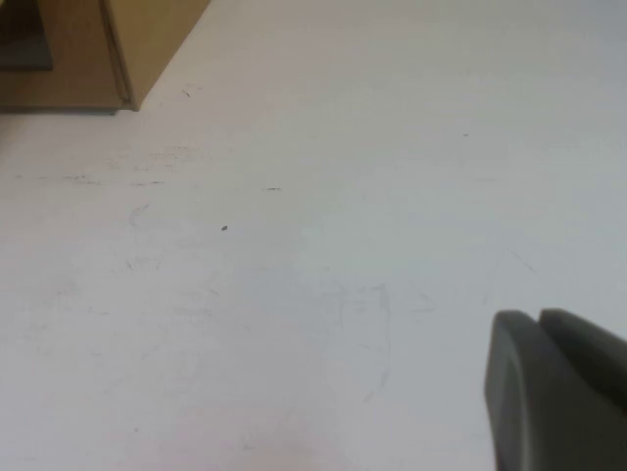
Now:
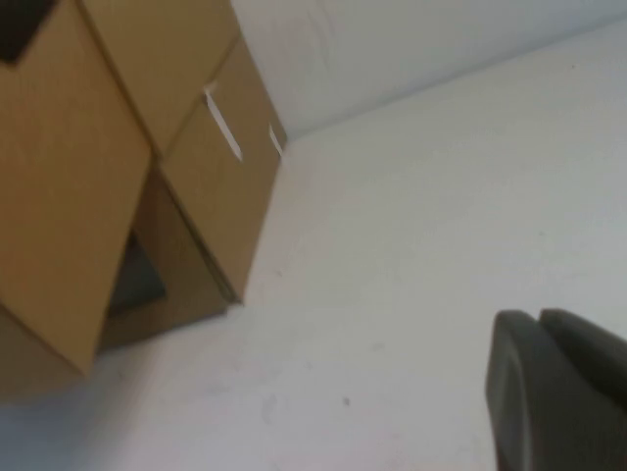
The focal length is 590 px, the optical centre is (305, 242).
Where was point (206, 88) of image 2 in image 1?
out of view
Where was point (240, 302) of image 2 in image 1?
[136, 108]
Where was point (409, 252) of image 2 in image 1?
[332, 115]
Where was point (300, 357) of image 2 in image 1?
[186, 178]
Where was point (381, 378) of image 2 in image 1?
[267, 220]
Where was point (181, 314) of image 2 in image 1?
[64, 96]
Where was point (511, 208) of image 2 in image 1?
[444, 106]
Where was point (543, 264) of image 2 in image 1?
[457, 164]
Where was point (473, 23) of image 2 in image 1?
out of view
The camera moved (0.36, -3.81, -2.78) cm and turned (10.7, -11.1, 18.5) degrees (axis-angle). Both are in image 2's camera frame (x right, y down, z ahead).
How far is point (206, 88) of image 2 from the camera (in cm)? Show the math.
Same point in image 1: out of view, so can't triangulate
Estimated depth ~ 57.8 cm
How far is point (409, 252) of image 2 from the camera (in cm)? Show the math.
Same point in image 1: (332, 115)
Lens distortion: small
Corrected for the turn = (332, 115) rotated by (-10.7, 11.1, -18.5) degrees = (421, 204)
Parallax in y = 204 - 252 = -48 px
Pixels from centre = 204 - 242 = -38 px
Depth = (focal length * move down - pixels from centre * move ahead) / parallax = (590 * (-3.81) - (-38) * (-2.78)) / (-48) = (-2247.9 - 105.64) / (-48) = -2353.54 / (-48) = 49.0 cm
